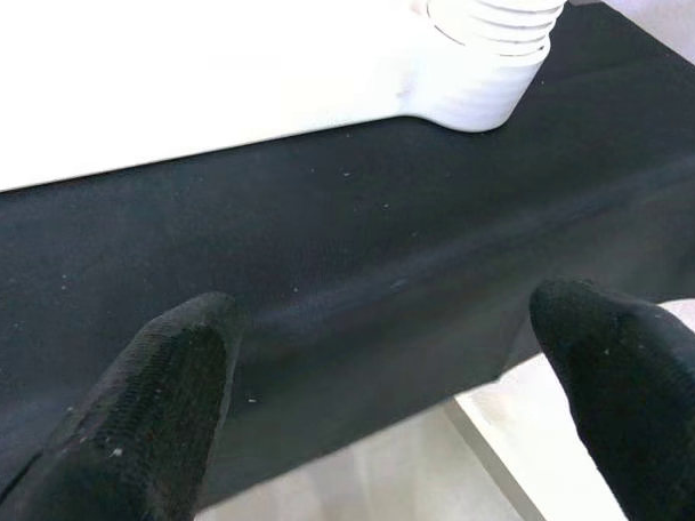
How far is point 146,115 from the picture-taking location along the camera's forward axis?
0.17 m

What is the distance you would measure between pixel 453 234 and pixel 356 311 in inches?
2.08

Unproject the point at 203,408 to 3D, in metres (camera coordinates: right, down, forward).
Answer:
(-0.024, 0.024, 0.077)

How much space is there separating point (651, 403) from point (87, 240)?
0.17m

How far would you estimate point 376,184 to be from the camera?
0.20 meters

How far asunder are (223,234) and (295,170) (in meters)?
0.04

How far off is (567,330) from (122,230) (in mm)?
149

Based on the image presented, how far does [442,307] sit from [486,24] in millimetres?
116

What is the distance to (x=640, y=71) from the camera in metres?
0.29

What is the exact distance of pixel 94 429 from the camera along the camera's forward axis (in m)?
0.06

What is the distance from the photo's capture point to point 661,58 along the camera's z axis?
0.30 metres

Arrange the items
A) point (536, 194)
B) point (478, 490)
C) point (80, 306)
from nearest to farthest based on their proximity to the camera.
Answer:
point (80, 306) < point (536, 194) < point (478, 490)

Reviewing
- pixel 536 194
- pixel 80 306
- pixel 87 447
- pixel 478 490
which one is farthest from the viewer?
pixel 478 490

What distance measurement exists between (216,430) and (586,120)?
24.4 centimetres

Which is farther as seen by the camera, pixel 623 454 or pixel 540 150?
pixel 540 150

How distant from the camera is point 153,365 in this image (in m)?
0.07

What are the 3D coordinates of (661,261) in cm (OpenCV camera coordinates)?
(18.2, 0.0, 26.4)

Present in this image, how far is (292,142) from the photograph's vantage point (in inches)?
8.02

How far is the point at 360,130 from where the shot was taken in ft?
0.70

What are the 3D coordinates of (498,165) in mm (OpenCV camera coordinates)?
(70, -44, 212)

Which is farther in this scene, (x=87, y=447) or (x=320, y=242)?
(x=320, y=242)

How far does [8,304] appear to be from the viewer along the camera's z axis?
14.7cm

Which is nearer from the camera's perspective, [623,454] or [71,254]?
[623,454]
